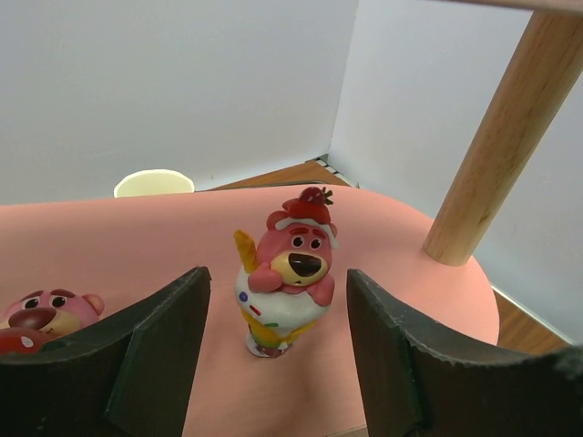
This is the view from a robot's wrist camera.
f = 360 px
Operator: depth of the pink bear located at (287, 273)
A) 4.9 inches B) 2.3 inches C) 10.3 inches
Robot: A)
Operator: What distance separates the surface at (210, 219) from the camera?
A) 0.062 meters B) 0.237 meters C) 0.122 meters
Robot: B)
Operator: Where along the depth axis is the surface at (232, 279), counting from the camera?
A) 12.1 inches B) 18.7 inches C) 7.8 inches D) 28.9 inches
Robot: C)
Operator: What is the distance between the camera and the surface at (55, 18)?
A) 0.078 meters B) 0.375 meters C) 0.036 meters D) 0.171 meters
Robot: B)
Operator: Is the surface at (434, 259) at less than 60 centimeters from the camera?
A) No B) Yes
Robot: B)
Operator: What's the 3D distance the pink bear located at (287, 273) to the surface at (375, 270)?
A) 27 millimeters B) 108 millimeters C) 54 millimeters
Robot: B)
